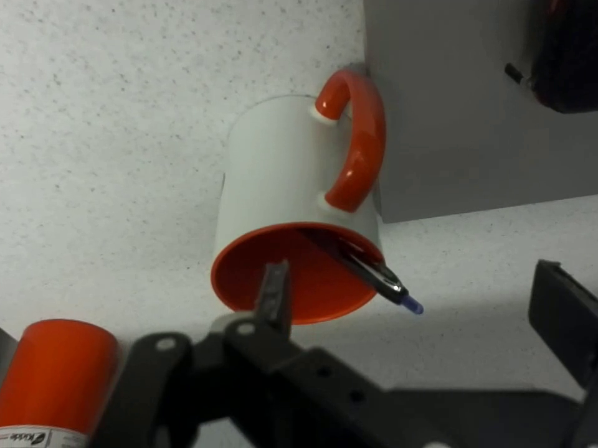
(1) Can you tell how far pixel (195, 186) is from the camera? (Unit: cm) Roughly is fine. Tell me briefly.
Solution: Along the camera's viewing axis, pixel (195, 186) is 30 centimetres out.
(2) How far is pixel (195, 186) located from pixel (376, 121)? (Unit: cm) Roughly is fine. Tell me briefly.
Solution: distance from pixel (195, 186) to pixel (376, 121) is roughly 15 centimetres
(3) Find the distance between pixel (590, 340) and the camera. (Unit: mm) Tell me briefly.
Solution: From where the picture was taken, pixel (590, 340) is about 122 millimetres away.
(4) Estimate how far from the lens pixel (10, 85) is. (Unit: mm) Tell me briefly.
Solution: The z-distance from the camera to pixel (10, 85) is 248 millimetres.
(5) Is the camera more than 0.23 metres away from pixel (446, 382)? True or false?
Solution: true
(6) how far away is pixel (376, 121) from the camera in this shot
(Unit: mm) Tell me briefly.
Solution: Pixel (376, 121) has a depth from the camera of 191 millimetres.
